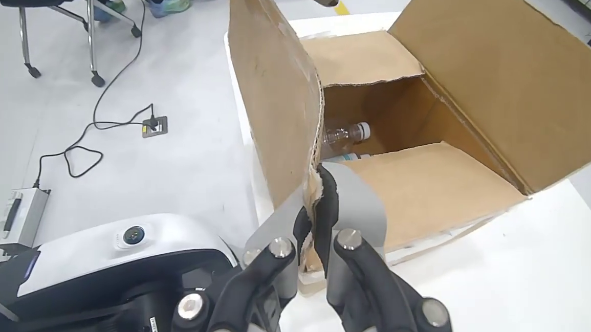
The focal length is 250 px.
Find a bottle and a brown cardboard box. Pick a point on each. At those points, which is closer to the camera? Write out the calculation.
Bottle: at (340, 140), depth ≈ 43.0 cm
Brown cardboard box: at (481, 101), depth ≈ 26.5 cm
Comparison: 26.5 < 43.0
Answer: brown cardboard box
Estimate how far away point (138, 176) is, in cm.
108.0
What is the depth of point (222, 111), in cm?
129.5
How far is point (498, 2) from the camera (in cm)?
24.9
